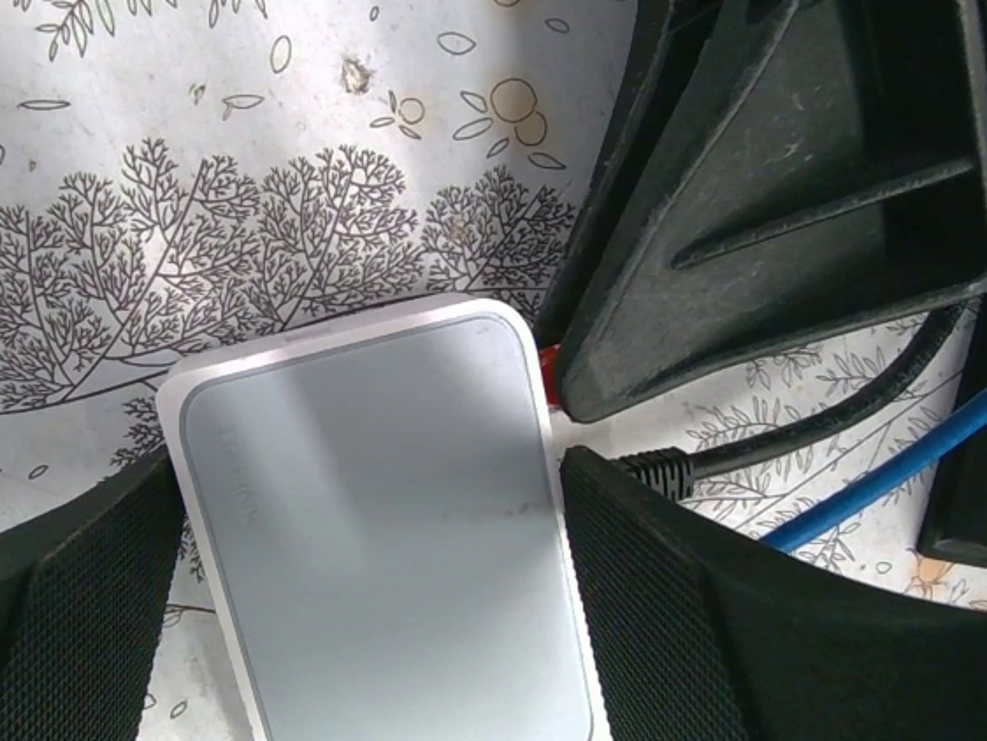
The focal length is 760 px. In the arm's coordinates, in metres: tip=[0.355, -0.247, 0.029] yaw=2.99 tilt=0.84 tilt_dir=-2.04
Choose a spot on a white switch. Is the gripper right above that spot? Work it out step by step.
White switch: at (378, 529)
Spot straight below the gripper: (377, 454)
Gap right in the picture ~ -0.002 m
Gap up in the picture ~ -0.013 m
Picture right, in the arm's axes = (cos(yaw), sin(yaw)) = (cos(2.99), sin(2.99)) = (-0.989, 0.151)
Picture up, in the arm's axes = (-sin(yaw), cos(yaw)) = (-0.151, -0.989)
Move = gap right * picture right + gap up * picture up = -0.002 * (-0.989, 0.151) + (-0.013) * (-0.151, -0.989) = (0.004, 0.013) m
Goal = tip + move = (0.355, -0.247) + (0.004, 0.013) = (0.359, -0.234) m
Length of the move = sqrt(0.004**2 + 0.013**2) = 0.014 m
Lined up (within 0.02 m)? 0.014 < 0.02, so yes
